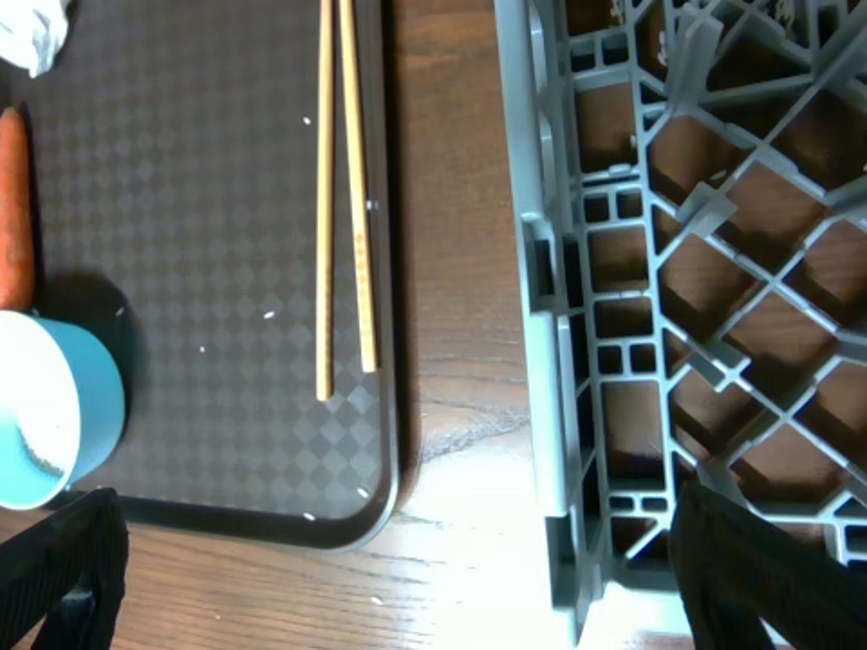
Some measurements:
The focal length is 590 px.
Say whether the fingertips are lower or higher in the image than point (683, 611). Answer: The fingertips are higher in the image.
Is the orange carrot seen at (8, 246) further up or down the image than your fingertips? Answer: In the image, the orange carrot seen at (8, 246) appears further up.
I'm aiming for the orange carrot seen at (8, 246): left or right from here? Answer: Should be left.
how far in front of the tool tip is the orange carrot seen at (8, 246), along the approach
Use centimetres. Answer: 29.3 centimetres from the fingertips.
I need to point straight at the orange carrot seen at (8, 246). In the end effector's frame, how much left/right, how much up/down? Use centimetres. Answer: It's 26.0 centimetres left and 4.2 centimetres down.
